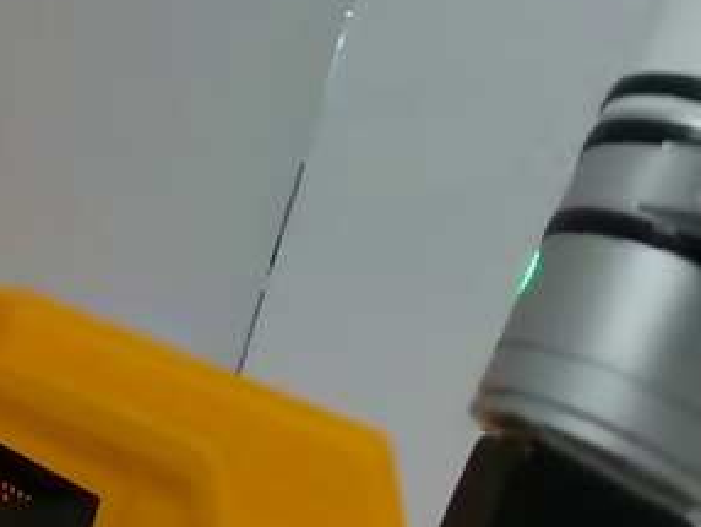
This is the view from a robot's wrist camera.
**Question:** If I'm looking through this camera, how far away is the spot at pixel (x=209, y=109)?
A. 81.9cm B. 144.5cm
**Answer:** A. 81.9cm

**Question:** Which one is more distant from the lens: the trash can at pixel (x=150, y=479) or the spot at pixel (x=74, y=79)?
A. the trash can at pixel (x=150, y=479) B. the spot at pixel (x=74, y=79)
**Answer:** B. the spot at pixel (x=74, y=79)

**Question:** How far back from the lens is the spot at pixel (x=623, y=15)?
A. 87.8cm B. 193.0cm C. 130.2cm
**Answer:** A. 87.8cm

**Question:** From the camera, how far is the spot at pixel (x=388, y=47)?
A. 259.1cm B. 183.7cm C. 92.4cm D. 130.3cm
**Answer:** C. 92.4cm

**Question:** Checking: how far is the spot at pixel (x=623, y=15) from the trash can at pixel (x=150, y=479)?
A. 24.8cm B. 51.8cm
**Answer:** B. 51.8cm

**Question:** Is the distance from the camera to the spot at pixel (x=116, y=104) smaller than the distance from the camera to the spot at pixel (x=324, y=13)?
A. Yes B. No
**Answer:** A. Yes

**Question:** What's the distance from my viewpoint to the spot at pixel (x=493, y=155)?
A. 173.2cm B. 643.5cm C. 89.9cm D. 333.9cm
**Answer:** C. 89.9cm

